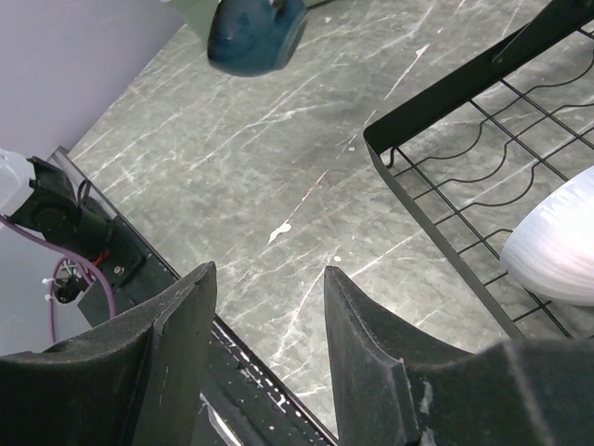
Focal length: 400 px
1. Compare the spot at pixel [373, 285] with the spot at pixel [35, 333]: which one is closer to the camera?
The spot at pixel [373, 285] is closer to the camera.
2. Compare the spot at pixel [174, 219] with the spot at pixel [410, 279]: which one is closer to the camera?
The spot at pixel [410, 279] is closer to the camera.
3. Compare the spot at pixel [393, 265] with the spot at pixel [319, 95]: which one is closer to the camera?
The spot at pixel [393, 265] is closer to the camera.
4. How far apart are the spot at pixel [410, 279] and the spot at pixel [373, 285] in real space, point to point (inches)?
The distance is about 1.4 inches.
5. Where along the depth axis is the spot at pixel [452, 31], counting from the camera (inches)?
That's 20.3 inches.
